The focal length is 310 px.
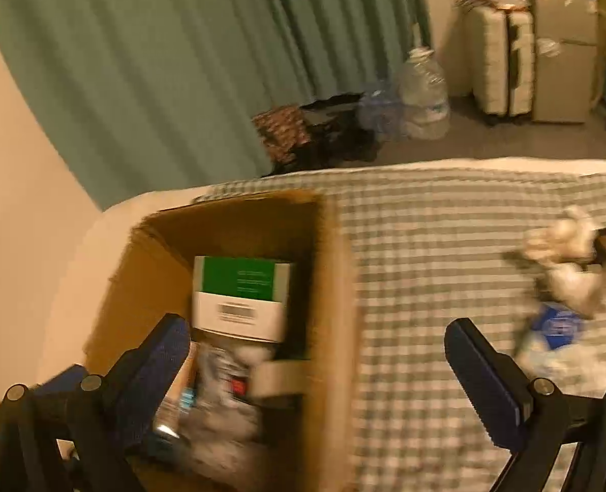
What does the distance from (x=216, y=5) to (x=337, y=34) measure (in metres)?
0.810

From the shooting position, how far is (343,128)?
1.555 m

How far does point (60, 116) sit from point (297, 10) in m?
1.526

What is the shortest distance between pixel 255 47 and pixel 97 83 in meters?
1.067

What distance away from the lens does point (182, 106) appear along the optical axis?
0.897m

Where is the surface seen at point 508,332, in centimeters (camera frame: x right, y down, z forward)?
(20.7, 9.2, 26.1)

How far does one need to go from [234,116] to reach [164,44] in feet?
1.454

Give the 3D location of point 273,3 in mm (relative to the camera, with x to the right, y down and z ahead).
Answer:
(-191, -1399, 1409)

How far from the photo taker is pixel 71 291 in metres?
0.520

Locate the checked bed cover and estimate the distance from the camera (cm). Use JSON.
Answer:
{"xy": [446, 253], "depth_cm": 33.5}

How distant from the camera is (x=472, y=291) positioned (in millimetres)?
301

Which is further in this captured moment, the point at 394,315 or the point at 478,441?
the point at 394,315

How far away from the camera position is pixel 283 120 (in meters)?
1.542

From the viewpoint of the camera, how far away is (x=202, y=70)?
97.8 cm

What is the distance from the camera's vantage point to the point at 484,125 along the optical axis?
1.351m

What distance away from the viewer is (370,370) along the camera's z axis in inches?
11.47

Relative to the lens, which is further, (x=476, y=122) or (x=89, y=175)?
(x=476, y=122)

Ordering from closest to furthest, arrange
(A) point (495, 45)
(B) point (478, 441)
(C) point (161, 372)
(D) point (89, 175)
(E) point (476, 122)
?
(C) point (161, 372) < (B) point (478, 441) < (D) point (89, 175) < (A) point (495, 45) < (E) point (476, 122)
